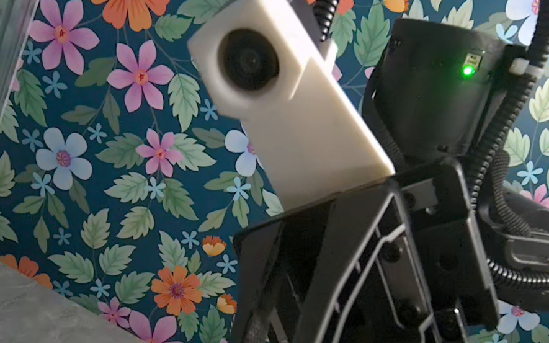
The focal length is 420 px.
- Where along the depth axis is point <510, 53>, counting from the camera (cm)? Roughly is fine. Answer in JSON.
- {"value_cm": 20}
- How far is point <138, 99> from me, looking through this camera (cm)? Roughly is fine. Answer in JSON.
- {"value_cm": 65}
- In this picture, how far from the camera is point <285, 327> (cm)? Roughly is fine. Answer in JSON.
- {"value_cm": 16}
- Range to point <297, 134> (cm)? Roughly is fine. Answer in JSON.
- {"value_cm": 16}
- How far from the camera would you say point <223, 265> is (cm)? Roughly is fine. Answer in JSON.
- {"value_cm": 68}
